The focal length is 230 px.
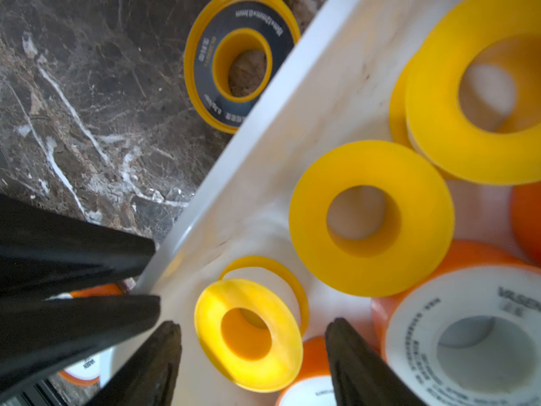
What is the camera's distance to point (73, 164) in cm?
15.4

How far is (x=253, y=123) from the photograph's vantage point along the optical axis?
0.056 meters

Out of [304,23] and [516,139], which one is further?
[304,23]

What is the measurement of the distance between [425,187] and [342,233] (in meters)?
0.043

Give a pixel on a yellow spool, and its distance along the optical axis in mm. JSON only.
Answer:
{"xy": [248, 334], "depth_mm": 121}

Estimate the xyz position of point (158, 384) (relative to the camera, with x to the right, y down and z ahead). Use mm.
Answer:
(-38, 57, 74)

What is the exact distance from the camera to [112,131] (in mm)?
142

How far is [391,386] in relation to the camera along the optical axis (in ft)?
0.208

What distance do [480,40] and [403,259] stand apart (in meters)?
0.070

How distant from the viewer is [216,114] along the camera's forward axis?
109 millimetres

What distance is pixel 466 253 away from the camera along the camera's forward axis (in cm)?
9.3

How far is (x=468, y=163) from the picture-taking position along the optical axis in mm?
81

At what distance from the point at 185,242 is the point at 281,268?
0.235 ft

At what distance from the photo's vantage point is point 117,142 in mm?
143

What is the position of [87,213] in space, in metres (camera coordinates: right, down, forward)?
(-0.137, 0.007, 0.159)

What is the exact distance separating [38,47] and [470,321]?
0.971 ft

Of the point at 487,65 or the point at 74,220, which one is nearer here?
the point at 74,220

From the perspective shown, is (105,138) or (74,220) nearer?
(74,220)
